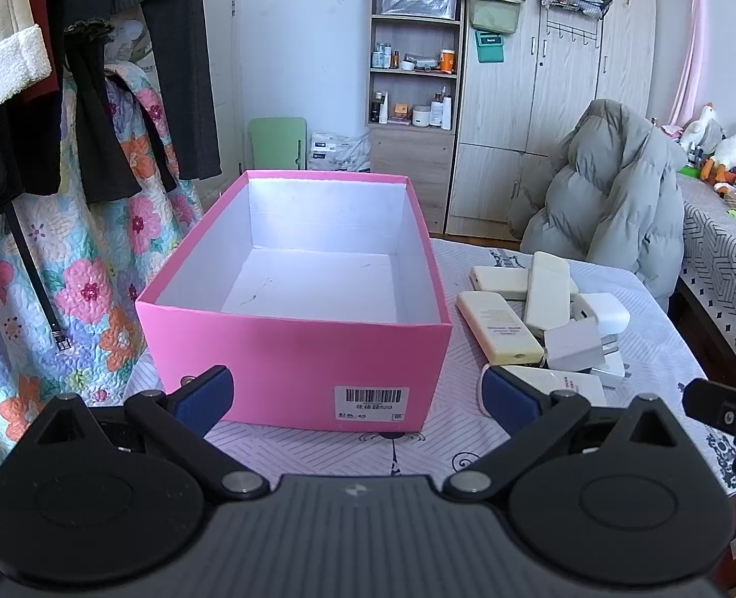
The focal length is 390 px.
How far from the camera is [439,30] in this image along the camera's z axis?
5.866ft

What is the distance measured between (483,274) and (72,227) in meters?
0.78

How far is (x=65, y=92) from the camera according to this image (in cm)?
59.7

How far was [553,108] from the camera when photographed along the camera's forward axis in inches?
68.85

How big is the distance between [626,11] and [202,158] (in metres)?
2.27

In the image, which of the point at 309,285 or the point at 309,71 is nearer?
the point at 309,285

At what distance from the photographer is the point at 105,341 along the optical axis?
783 millimetres

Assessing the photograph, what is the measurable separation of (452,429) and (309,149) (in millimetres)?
2360

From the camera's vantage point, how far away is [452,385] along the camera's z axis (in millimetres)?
331

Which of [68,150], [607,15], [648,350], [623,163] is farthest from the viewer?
[607,15]

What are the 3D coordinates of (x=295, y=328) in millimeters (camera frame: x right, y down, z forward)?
(-42, 17, 221)

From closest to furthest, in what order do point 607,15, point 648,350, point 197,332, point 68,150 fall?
point 197,332 → point 648,350 → point 68,150 → point 607,15

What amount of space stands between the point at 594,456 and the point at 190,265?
1.010ft

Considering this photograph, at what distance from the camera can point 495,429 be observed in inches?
11.44

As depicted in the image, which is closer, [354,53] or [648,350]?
[648,350]

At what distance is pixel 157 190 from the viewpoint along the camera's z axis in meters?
1.00

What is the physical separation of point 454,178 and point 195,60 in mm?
1568

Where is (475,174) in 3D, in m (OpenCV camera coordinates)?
(0.599, -0.679, 2.020)

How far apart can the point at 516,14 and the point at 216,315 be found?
6.584 ft

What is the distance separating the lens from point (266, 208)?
47.6cm

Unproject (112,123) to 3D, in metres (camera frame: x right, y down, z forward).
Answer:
(-0.652, -0.441, 0.764)

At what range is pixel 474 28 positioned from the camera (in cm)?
155.3

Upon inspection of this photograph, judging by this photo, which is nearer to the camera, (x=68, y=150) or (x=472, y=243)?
(x=68, y=150)
